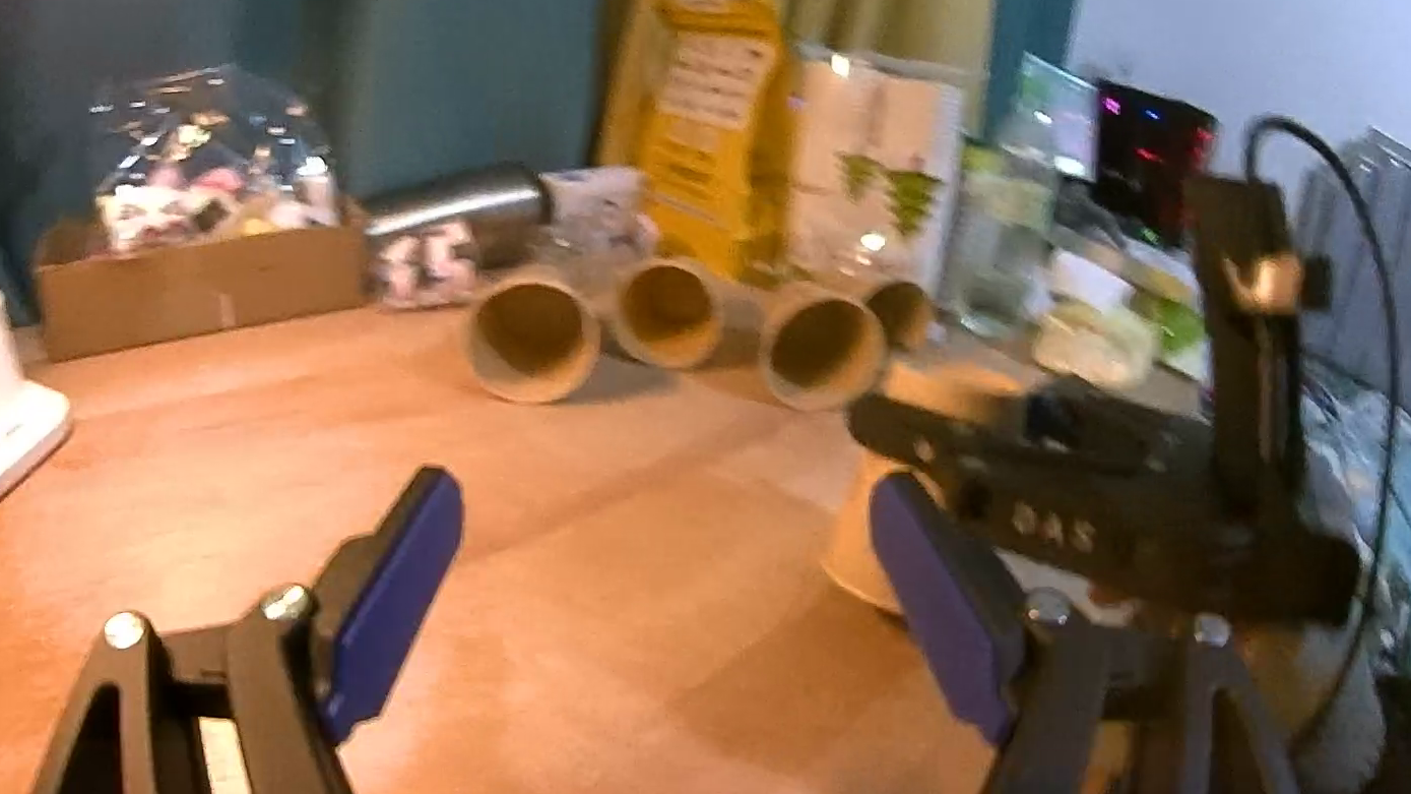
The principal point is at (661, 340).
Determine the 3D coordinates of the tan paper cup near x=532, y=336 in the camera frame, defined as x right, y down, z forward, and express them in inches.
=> (-3.0, 0.4, 14.3)
